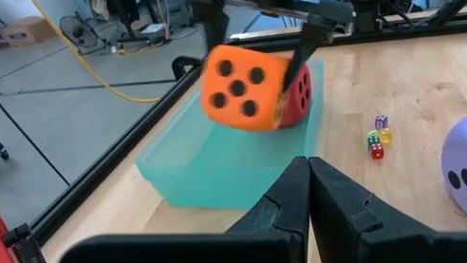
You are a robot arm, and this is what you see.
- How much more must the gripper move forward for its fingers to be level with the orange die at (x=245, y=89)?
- 21.4 cm
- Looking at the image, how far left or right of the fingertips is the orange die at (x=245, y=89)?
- Left: 4.6 cm
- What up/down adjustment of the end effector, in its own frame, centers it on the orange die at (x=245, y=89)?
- Down: 3.1 cm
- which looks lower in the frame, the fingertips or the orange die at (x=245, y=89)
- The fingertips
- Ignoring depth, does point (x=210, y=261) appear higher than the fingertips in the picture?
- No
